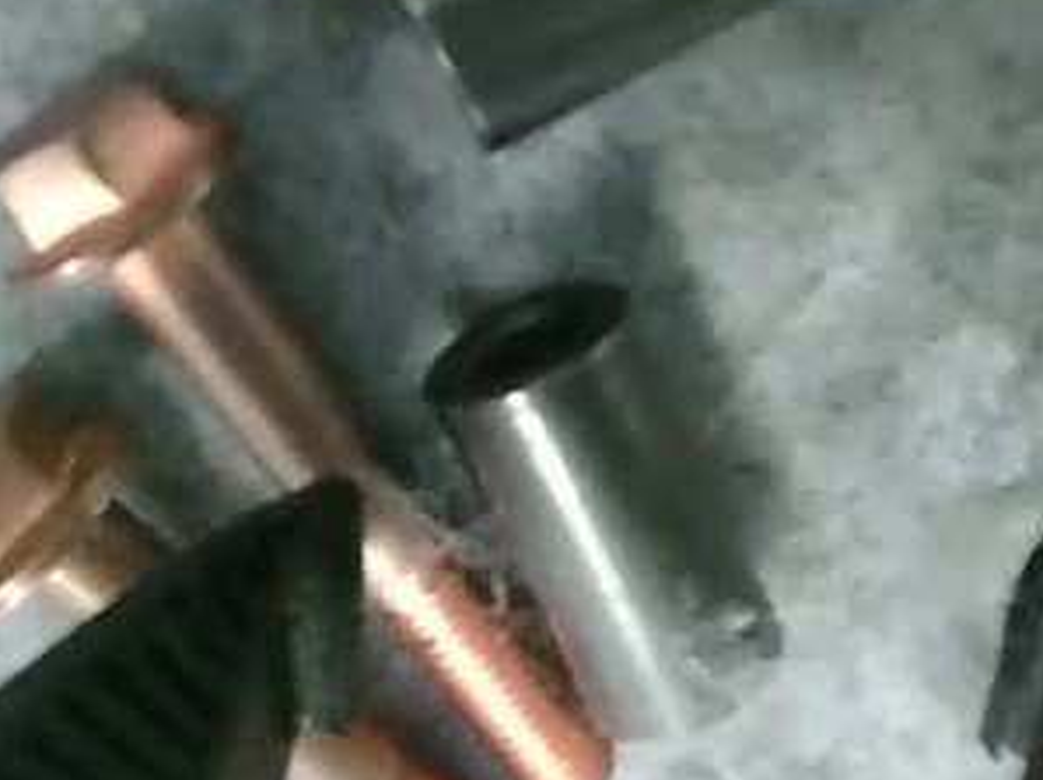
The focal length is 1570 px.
the silver sleeve at column 617, row 533 span across: 19 millimeters.
the silver sleeve at column 617, row 533 longest visible dimension: 38 millimeters.
the silver sleeve at column 617, row 533 z distance from camera: 121 millimeters.
the bolts at column 243, row 341 depth: 122 millimeters.
